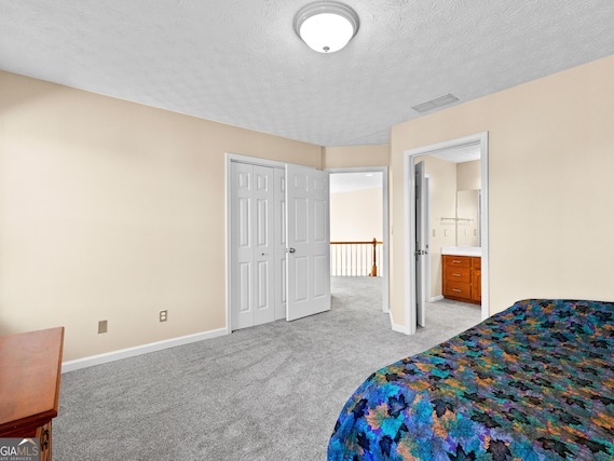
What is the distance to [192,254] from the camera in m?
3.43

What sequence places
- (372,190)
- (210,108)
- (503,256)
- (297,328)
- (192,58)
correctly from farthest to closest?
(372,190) → (297,328) → (210,108) → (503,256) → (192,58)

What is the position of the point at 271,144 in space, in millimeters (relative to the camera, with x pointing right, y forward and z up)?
(-464, 4060, 1144)

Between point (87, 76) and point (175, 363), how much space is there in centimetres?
256

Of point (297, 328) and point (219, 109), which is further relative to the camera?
point (297, 328)

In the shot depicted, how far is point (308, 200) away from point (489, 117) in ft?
7.82

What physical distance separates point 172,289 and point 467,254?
421cm

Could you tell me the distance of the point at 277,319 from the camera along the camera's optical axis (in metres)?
4.15

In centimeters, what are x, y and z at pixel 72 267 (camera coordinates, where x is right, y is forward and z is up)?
(-206, 275, -32)

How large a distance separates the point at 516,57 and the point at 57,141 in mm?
3731

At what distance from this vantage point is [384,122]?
3535mm

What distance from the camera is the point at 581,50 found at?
80.9 inches

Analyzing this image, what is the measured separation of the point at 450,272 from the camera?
195 inches

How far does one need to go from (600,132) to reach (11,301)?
4.69 meters

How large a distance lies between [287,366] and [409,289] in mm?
1648

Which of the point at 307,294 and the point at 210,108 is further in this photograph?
the point at 307,294

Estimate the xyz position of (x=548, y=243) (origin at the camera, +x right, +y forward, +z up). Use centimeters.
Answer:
(196, 240, -11)

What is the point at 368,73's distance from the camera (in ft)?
7.99

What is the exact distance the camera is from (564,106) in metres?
2.32

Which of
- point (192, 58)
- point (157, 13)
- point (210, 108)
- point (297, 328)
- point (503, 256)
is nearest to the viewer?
point (157, 13)

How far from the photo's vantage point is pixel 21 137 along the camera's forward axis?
2.55 metres

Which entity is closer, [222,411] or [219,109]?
[222,411]

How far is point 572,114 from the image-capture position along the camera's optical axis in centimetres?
228
